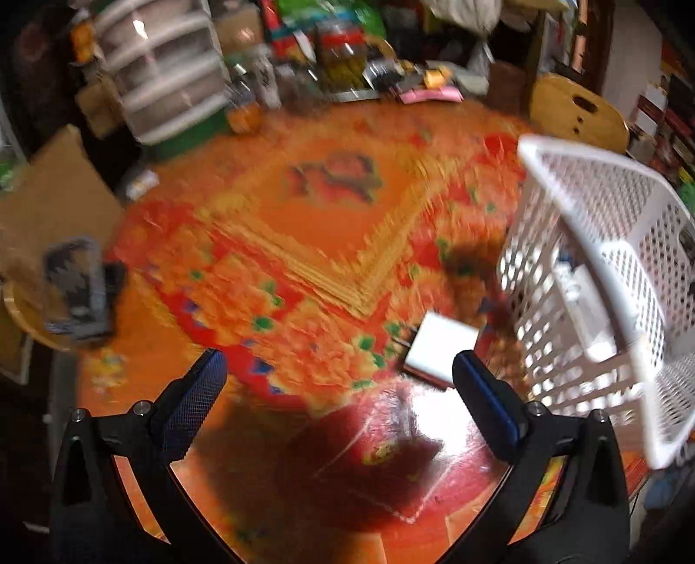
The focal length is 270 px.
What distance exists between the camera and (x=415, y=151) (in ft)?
1.15

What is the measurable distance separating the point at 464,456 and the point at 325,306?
0.17 meters

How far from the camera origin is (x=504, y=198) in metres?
0.28

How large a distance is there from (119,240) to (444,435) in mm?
495

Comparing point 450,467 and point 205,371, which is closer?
point 205,371

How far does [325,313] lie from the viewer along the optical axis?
22.4 cm

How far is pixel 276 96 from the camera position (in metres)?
0.47

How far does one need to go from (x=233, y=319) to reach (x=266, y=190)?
0.18 meters

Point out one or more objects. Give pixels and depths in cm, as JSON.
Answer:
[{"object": "flat white square block", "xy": [439, 349], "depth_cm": 16.6}]

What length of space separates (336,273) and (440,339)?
11.4cm

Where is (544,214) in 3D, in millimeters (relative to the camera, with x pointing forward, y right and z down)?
(122, 121, -35)

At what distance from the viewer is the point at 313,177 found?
0.33 m

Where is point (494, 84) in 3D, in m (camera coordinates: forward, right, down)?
(0.401, 0.337, -0.411)

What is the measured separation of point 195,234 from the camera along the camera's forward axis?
0.30 metres

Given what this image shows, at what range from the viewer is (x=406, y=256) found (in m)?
0.25

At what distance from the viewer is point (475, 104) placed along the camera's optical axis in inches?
18.22

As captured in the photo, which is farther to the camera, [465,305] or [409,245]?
[409,245]

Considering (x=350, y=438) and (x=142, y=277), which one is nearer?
(x=350, y=438)
